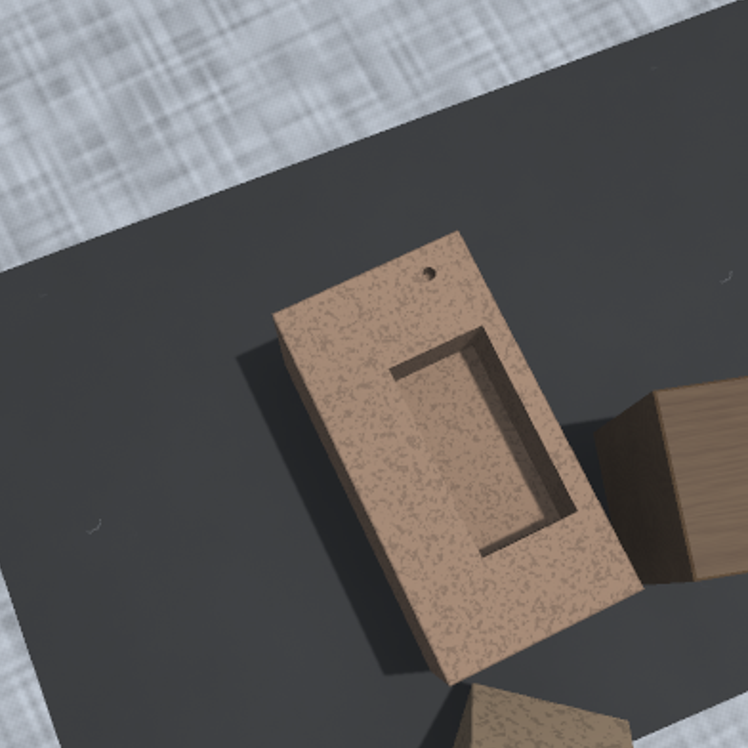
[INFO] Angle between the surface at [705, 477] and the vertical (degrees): 90 degrees
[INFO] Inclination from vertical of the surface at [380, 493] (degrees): 90 degrees
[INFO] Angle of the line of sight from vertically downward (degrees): 13 degrees
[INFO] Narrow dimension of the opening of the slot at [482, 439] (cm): 3 cm
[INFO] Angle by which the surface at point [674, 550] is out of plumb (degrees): 0 degrees
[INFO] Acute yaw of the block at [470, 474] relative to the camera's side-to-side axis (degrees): 64 degrees
